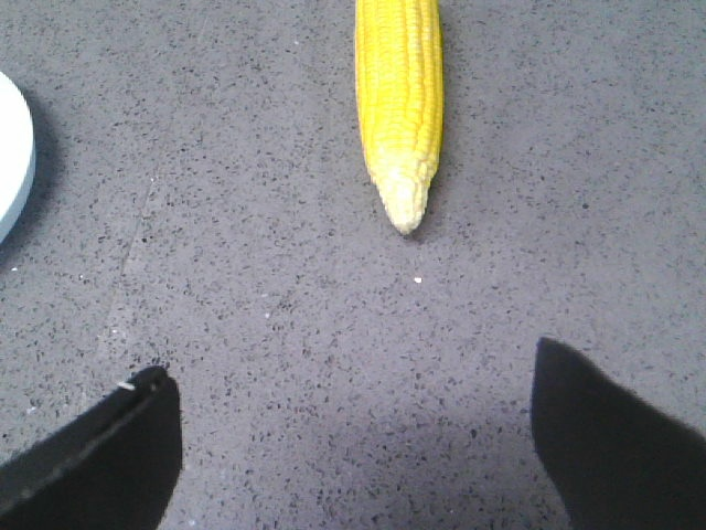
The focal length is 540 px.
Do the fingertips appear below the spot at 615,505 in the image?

No.

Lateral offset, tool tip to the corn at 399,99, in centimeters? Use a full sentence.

The left/right displacement of the corn at 399,99 relative to the tool tip is 2.1 centimeters to the right.

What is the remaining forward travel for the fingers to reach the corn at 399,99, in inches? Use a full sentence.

Measured along the approach axis, the fingertips are short of the corn at 399,99 by 7.4 inches.

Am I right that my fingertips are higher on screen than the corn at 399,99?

No.

